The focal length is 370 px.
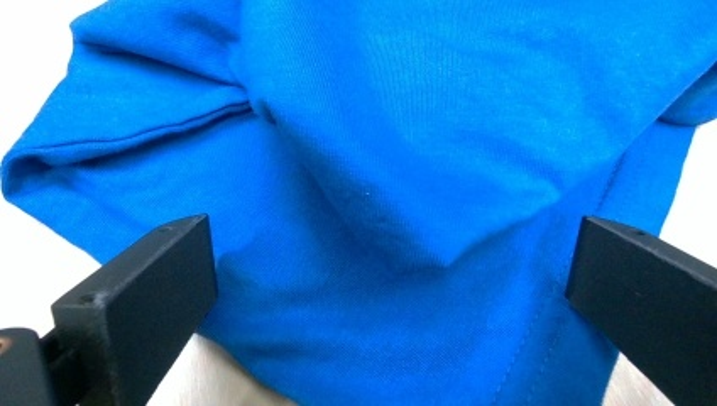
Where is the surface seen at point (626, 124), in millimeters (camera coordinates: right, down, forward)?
(77, -23, 105)

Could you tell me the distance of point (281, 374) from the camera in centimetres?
8.1

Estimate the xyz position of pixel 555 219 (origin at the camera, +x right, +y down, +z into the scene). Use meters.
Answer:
(0.052, 0.004, 0.096)

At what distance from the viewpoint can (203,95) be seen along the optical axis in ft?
0.37

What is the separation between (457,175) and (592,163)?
3.8 cm

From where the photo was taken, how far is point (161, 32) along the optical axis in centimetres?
10.6

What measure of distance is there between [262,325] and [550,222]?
0.252ft

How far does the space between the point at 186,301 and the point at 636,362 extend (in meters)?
0.09

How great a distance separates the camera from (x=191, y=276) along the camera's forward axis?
0.241ft

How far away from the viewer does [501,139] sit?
104mm

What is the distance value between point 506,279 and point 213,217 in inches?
3.00

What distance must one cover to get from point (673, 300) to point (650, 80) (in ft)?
0.27

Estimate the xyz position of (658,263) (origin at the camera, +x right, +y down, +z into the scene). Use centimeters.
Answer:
(5.3, 1.1, 6.5)

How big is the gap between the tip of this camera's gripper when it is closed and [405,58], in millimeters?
53

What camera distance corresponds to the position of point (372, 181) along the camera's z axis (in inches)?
3.78

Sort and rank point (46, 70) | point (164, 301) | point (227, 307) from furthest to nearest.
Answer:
1. point (46, 70)
2. point (227, 307)
3. point (164, 301)

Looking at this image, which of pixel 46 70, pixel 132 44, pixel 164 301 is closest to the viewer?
pixel 164 301

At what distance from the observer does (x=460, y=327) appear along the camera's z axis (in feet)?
0.28

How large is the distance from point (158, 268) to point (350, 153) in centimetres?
5.4

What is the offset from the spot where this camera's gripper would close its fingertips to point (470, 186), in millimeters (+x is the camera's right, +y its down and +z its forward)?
(21, -12, -15)

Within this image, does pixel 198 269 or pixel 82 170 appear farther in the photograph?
pixel 82 170

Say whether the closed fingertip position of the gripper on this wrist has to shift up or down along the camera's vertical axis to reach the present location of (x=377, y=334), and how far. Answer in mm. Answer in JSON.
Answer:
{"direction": "down", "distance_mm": 22}

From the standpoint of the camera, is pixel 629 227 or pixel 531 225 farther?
pixel 531 225

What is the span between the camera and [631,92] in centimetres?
10.9

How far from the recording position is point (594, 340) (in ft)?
0.27

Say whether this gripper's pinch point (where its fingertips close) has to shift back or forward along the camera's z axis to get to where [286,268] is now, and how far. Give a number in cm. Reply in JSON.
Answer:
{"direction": "back", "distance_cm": 2.4}

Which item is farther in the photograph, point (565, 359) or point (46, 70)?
point (46, 70)
